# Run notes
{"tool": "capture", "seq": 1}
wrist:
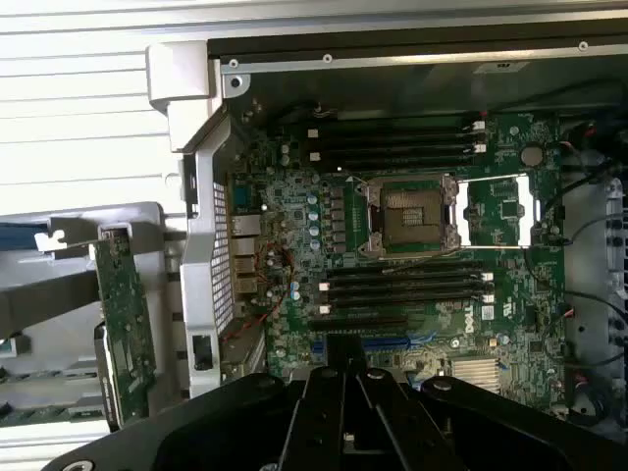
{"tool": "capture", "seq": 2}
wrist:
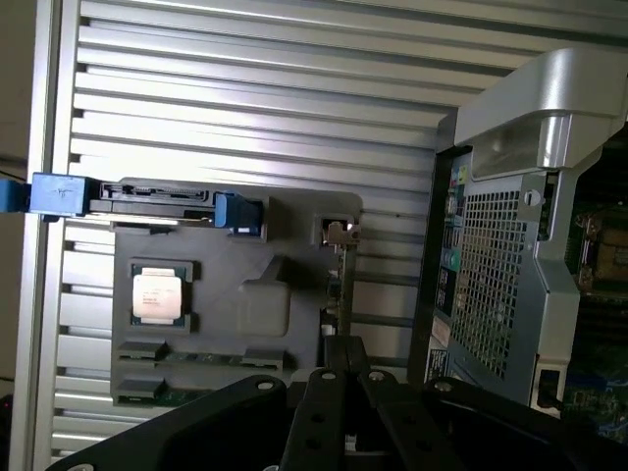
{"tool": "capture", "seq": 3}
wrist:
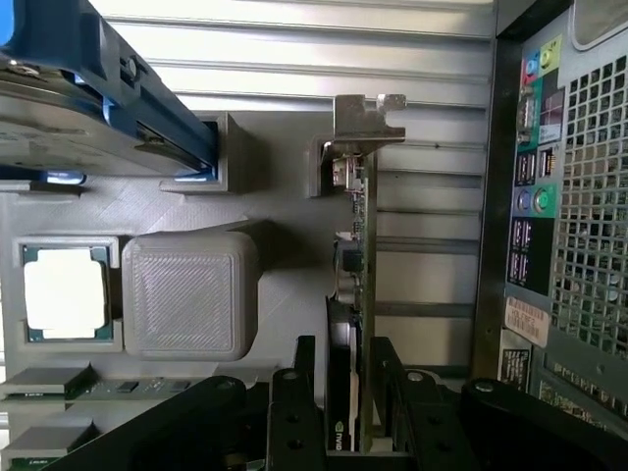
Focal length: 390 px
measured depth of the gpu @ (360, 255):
15 cm
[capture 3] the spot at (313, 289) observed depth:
23 cm
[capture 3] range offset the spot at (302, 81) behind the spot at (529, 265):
3 cm
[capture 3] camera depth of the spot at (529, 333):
19 cm
